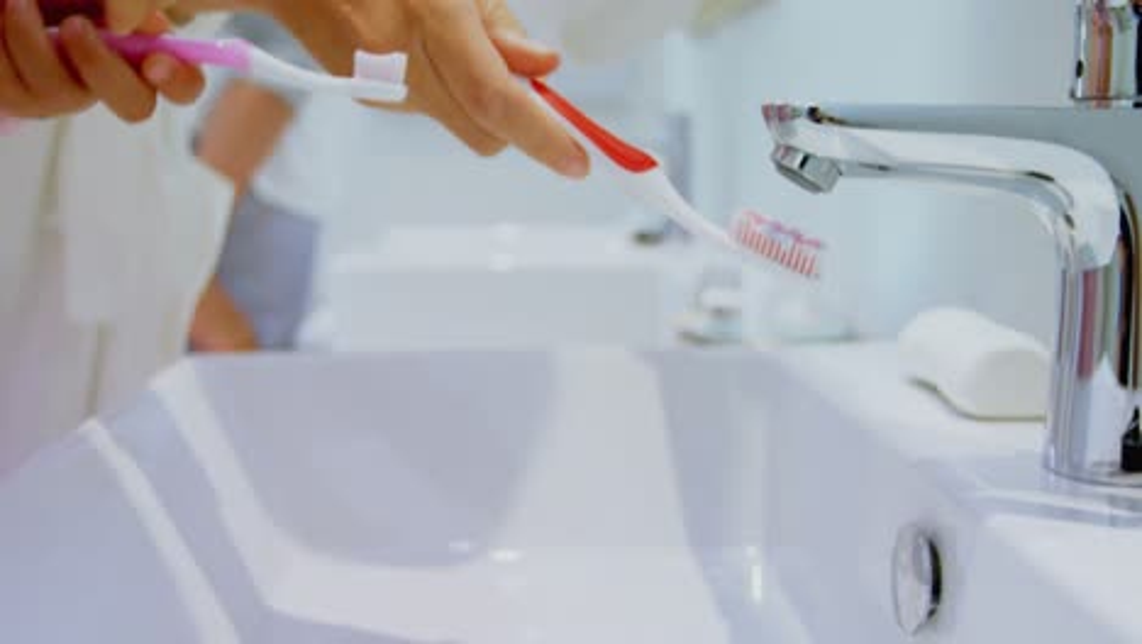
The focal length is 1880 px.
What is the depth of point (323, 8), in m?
0.826
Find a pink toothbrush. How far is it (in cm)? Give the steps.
Position in the image: (274, 69)
Opposite edges: (50, 32), (406, 89)
Size in the image = √((406 - 50)² + (89 - 32)²) = 361 px
Actual size ≈ 15.0 cm
Depth = focal length × actual size / size in the image = 1880 × 15.0 / 361 = 78.1 cm
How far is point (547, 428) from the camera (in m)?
1.014
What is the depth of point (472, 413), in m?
1.013
